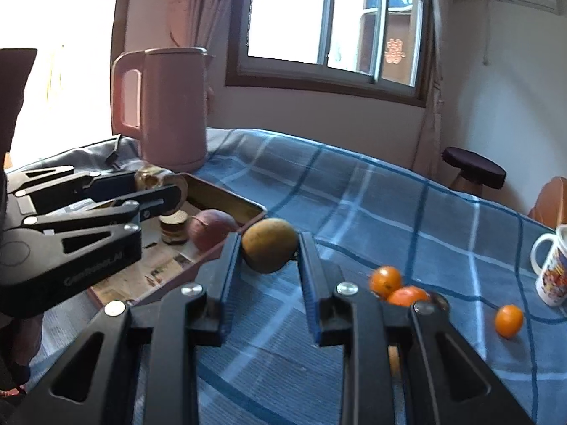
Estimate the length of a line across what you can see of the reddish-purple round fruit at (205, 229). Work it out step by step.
Physical size ~ 4.9 cm
Edges: (190, 241), (228, 214)
Apparent size = sqrt((228 - 190)**2 + (241 - 214)**2) = 47 px
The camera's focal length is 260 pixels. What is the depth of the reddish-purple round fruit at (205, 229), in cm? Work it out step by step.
Depth = focal length * physical size / apparent size = 260 * 4.9 / 47 = 27.1 cm
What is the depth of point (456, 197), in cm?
34.8
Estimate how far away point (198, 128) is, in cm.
46.8
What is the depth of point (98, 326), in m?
0.054
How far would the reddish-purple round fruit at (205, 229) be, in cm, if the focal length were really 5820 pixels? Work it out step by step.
Depth = focal length * physical size / apparent size = 5820 * 4.9 / 47 = 606.8 cm
